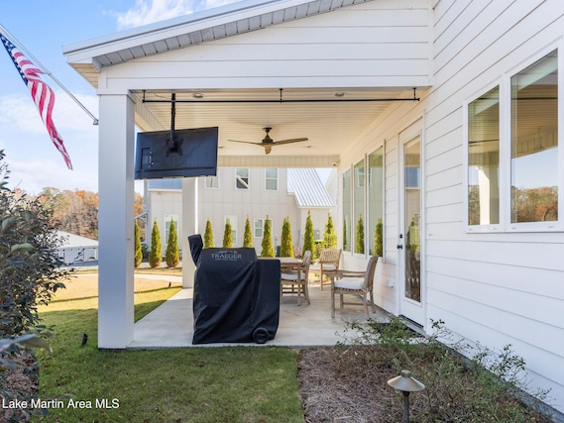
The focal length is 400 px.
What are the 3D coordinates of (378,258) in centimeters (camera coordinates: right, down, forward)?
(141, 69, 597)

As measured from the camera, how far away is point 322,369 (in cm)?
377

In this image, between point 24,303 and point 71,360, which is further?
point 71,360

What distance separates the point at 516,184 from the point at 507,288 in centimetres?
82

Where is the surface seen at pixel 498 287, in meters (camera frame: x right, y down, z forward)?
(1.78, 0.63, 3.34)

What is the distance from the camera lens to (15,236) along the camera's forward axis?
6.28ft

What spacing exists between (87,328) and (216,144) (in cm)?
298

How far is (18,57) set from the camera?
440 cm

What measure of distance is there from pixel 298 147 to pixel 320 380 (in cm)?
656

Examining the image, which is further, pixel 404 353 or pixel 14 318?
pixel 404 353

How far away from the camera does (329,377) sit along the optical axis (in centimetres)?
354

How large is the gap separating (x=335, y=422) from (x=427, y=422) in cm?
61

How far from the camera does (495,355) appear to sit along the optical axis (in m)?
3.38

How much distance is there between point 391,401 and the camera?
2.88 metres

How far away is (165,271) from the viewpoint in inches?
530

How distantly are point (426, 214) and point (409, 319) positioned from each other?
1.48 metres

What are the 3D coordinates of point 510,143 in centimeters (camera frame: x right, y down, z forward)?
(180, -54, 320)

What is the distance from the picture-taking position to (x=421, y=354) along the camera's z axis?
371cm

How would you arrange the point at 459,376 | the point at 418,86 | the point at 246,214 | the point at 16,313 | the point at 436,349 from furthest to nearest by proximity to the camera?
the point at 246,214
the point at 418,86
the point at 436,349
the point at 459,376
the point at 16,313

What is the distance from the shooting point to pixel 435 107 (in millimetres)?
4629

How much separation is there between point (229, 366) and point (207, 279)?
109cm

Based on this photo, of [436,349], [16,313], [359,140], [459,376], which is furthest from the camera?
[359,140]

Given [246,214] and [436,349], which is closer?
[436,349]
